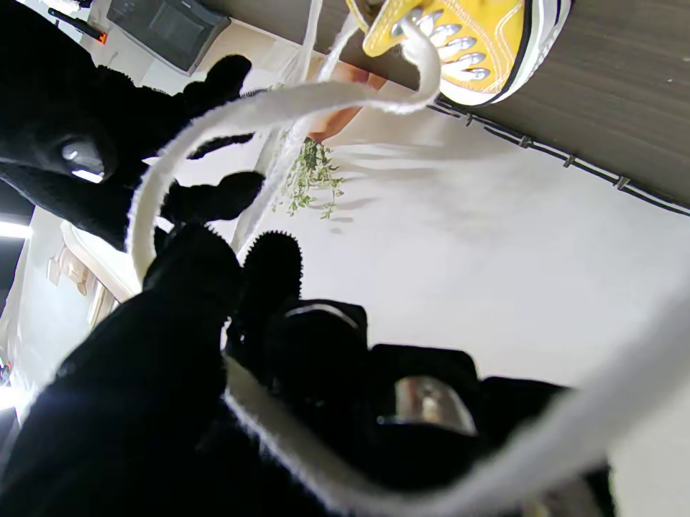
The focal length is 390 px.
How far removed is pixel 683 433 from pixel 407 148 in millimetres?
380

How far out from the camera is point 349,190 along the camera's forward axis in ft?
1.672

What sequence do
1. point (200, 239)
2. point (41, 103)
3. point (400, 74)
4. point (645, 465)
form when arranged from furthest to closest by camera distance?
point (400, 74) > point (645, 465) > point (41, 103) > point (200, 239)

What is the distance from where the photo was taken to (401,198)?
18.93 inches

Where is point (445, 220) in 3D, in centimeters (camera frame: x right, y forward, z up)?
(11.3, 45.5, 4.2)

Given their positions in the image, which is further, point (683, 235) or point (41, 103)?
point (683, 235)

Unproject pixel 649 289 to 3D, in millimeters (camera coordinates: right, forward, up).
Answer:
(269, 365, -28)

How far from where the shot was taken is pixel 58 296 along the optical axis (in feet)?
2.491

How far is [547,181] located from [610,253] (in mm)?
91

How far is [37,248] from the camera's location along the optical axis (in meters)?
0.797

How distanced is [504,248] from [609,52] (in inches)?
9.38

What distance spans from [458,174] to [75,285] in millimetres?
732

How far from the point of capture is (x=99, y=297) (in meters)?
0.703

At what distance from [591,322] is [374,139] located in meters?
0.314

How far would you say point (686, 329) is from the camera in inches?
13.75

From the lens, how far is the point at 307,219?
0.528 metres

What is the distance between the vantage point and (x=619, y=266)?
37.8 centimetres

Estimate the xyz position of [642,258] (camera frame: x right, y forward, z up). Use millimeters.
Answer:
(266, 371, -1)

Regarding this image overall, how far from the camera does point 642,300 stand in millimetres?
366

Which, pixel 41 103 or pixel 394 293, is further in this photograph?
pixel 394 293

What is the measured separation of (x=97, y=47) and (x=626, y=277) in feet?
3.311

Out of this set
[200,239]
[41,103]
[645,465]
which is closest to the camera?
[200,239]
